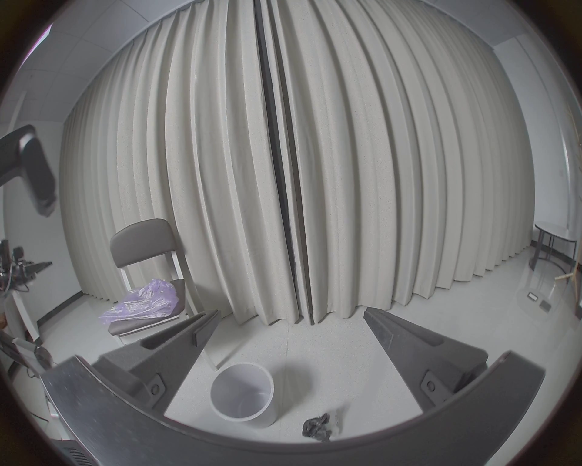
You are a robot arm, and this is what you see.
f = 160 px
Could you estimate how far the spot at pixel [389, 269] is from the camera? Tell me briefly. The camera is separated from the spot at pixel [389, 269] by 789 millimetres.
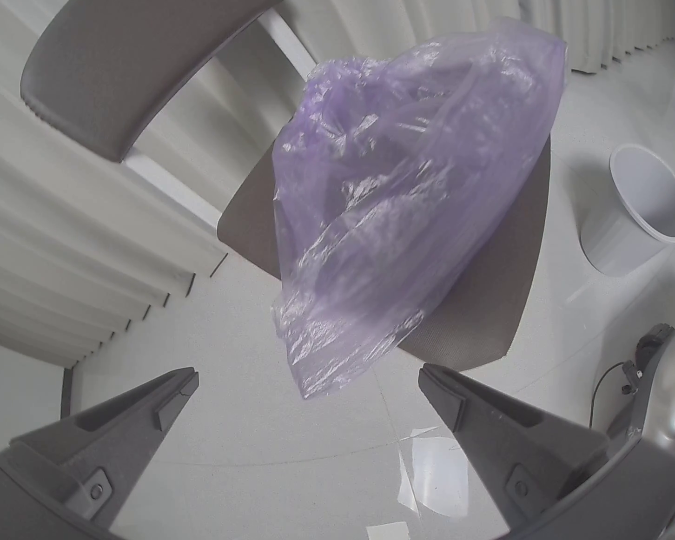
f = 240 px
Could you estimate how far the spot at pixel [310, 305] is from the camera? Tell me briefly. The camera is separated from the spot at pixel [310, 305] by 177 millimetres.
